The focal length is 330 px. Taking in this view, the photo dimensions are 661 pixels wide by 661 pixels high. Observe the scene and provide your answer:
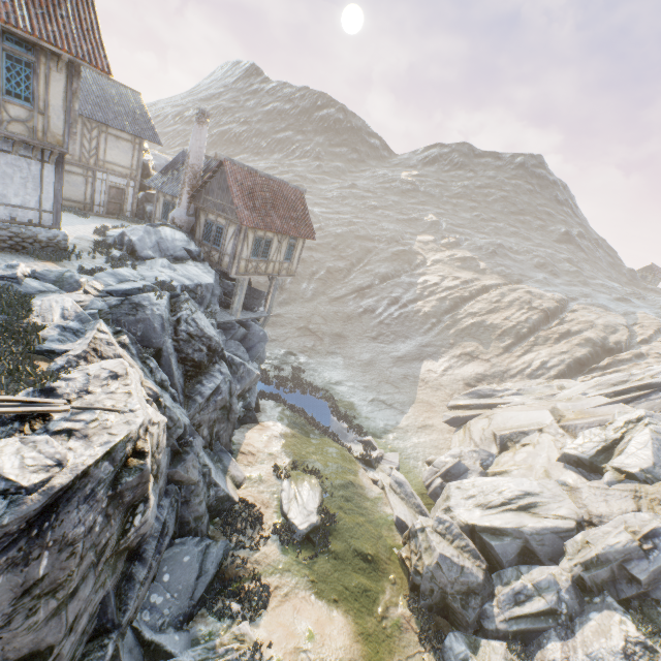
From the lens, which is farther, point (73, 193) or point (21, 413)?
point (73, 193)

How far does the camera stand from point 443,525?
1541 centimetres

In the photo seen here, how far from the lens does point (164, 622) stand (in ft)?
29.8

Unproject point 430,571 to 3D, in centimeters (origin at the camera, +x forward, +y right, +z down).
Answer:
(1366, 412, 996)

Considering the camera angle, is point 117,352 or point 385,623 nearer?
point 117,352

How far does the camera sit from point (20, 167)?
11828 millimetres

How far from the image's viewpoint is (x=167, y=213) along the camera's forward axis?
74.0 ft

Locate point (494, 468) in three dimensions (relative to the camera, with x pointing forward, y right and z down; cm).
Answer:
(2127, 1053, 887)

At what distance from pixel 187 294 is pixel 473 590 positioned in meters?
17.2

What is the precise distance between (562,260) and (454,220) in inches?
940

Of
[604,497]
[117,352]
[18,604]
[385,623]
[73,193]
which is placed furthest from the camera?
[73,193]

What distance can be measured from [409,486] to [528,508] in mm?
6337

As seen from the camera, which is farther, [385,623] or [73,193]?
[73,193]

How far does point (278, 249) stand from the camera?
2194 cm

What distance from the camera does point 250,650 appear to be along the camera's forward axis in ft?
30.2

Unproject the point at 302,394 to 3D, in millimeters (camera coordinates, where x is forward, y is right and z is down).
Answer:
(28641, -2461, 5504)

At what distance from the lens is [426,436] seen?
87.3ft

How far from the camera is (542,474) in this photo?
19016 millimetres

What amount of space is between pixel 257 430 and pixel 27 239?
1432cm

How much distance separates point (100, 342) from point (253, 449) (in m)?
11.6

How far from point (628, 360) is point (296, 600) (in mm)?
39562

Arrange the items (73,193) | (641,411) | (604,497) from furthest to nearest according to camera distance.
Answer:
(73,193) → (641,411) → (604,497)

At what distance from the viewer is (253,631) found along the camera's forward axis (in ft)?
33.1
